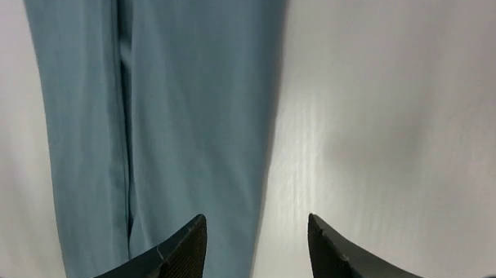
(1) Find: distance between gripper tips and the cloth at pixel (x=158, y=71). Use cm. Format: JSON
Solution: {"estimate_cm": 15.5}
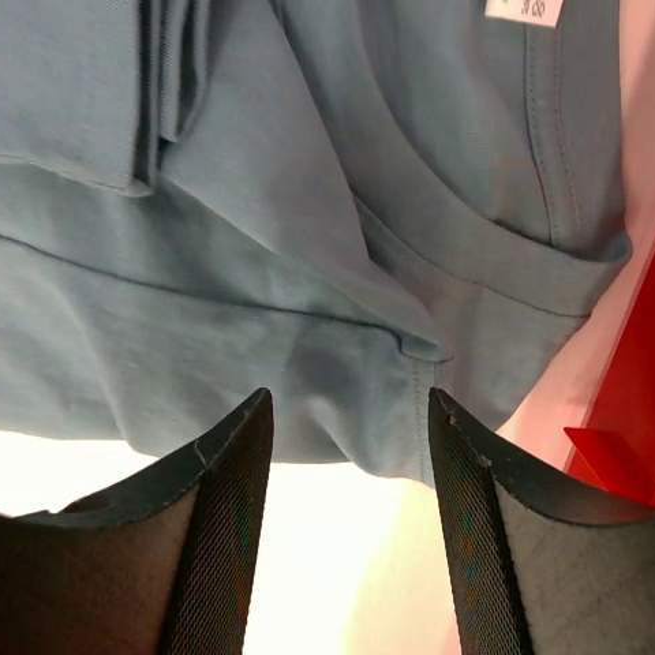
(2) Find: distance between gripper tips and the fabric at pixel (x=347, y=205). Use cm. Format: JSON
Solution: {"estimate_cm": 5.5}
